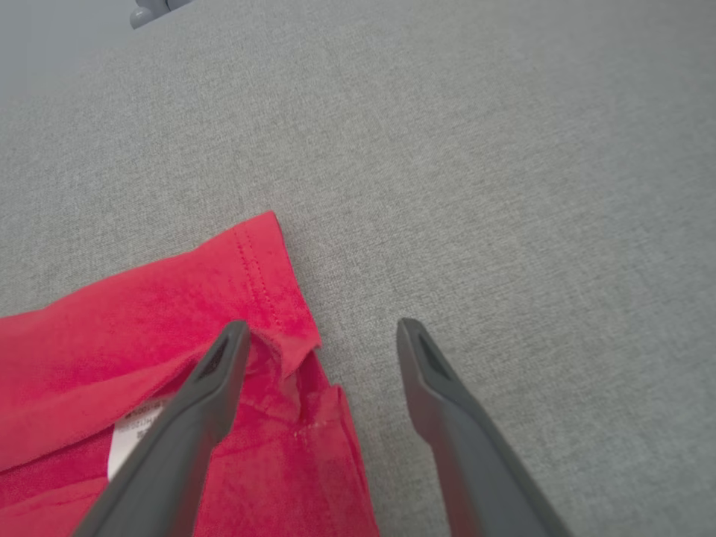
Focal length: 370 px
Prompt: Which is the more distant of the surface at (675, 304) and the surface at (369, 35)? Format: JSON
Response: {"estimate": "surface at (369, 35)"}

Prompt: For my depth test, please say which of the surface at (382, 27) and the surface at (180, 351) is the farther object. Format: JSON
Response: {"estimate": "surface at (382, 27)"}

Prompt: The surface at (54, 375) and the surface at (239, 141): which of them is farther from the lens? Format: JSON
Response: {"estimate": "surface at (239, 141)"}

